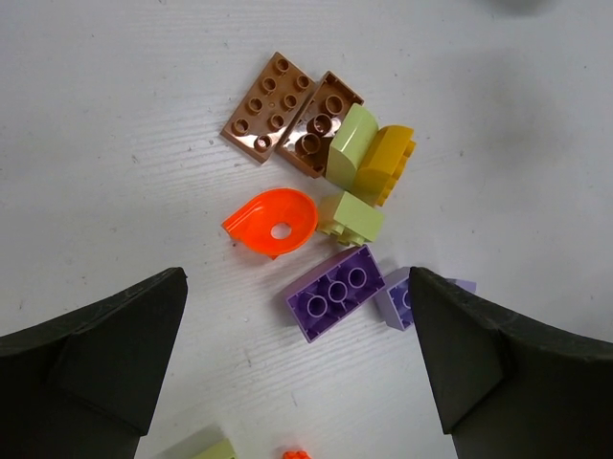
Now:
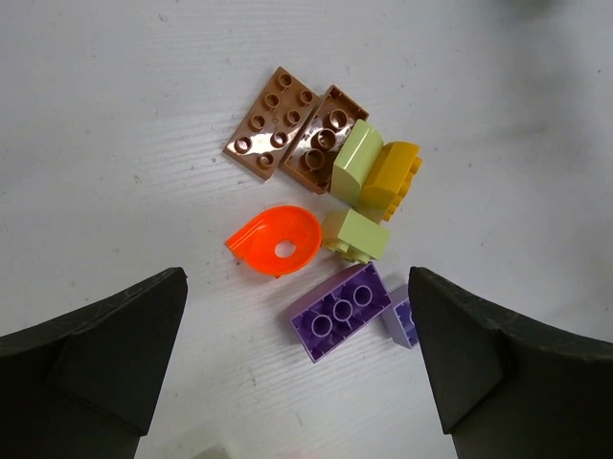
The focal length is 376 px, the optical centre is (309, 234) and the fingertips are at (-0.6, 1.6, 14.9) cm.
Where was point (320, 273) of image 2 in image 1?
[315, 255]
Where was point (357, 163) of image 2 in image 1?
[353, 146]
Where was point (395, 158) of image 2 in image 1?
[389, 141]
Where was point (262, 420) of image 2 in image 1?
[258, 400]
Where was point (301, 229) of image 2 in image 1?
[297, 212]
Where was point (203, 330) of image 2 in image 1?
[200, 310]
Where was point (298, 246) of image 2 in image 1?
[294, 228]
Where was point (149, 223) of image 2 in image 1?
[147, 203]
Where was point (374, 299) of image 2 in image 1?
[369, 282]
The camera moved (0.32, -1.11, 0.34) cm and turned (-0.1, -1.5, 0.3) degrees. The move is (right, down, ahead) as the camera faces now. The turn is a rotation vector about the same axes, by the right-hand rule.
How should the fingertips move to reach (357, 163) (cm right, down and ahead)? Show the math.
Same point in image 1: (353, 146)
Lens distortion: small
Without the rotation = (353, 146) rotated by (0.1, 1.5, -0.3) degrees = (363, 145)
Disparity in y = 145 - 163 = -18 px
Pixels from centre = 145 - 234 = -89 px
Depth = (focal length * move down - pixels from centre * move ahead) / disparity = (376 * (-1.11) - (-89) * 0.34) / (-18) = (-417.36 - (-30.26)) / (-18) = -387.1 / (-18) = 21.5 cm
Right of the camera = (x - centre x) * depth / focal length = (357 - 309) * 21.5 / 376 = 2.7 cm
Down from the camera = (y - centre y) * depth / focal length = (163 - 234) * 21.5 / 376 = -4.1 cm
From the fingertips = (right, down, depth) - fingertips = (2.7, -4.1, 21.5) - (-0.6, 1.6, 14.9) = (3.3, -5.7, 6.6) cm
Between the fingers? no
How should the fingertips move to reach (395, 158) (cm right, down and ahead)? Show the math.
Same point in image 1: (389, 141)
Lens distortion: small
Without the rotation = (389, 141) rotated by (0.1, 1.5, -0.3) degrees = (399, 139)
Disparity in y = 139 - 158 = -19 px
Pixels from centre = 139 - 234 = -95 px
Depth = (focal length * move down - pixels from centre * move ahead) / disparity = (376 * (-1.11) - (-95) * 0.34) / (-19) = (-417.36 - (-32.3)) / (-19) = -385.06 / (-19) = 20.3 cm
Right of the camera = (x - centre x) * depth / focal length = (395 - 309) * 20.3 / 376 = 4.6 cm
Down from the camera = (y - centre y) * depth / focal length = (158 - 234) * 20.3 / 376 = -4.1 cm
From the fingertips = (right, down, depth) - fingertips = (4.6, -4.1, 20.3) - (-0.6, 1.6, 14.9) = (5.2, -5.7, 5.4) cm
Between the fingers? no
